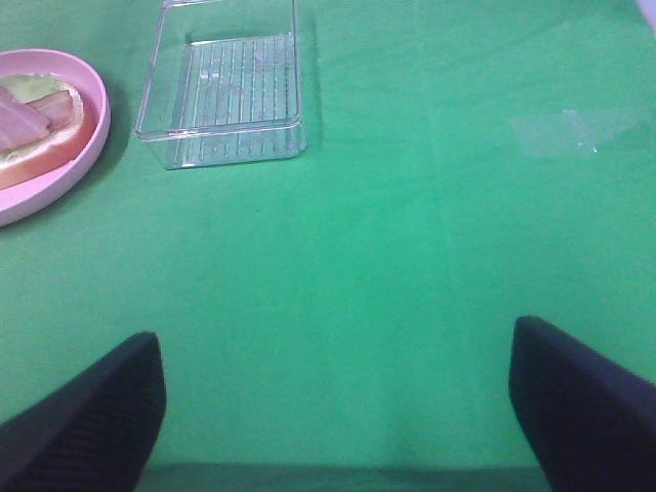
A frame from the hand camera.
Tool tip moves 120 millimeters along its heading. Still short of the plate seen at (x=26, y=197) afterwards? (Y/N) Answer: Y.
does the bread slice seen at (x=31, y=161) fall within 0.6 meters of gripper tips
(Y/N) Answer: Y.
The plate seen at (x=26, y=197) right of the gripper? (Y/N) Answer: N.
